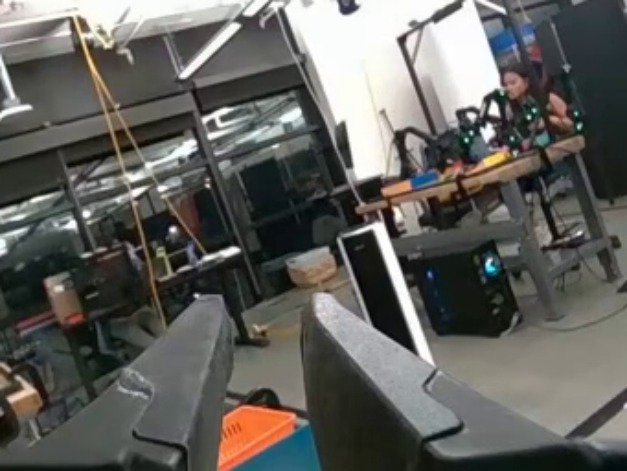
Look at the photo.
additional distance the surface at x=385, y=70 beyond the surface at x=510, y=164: 188 cm
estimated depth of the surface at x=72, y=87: 450 cm
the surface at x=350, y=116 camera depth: 499 cm
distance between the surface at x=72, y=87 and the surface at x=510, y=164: 330 cm
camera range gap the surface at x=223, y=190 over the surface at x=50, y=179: 79 cm
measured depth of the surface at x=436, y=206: 368 cm
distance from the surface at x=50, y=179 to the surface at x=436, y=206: 277 cm
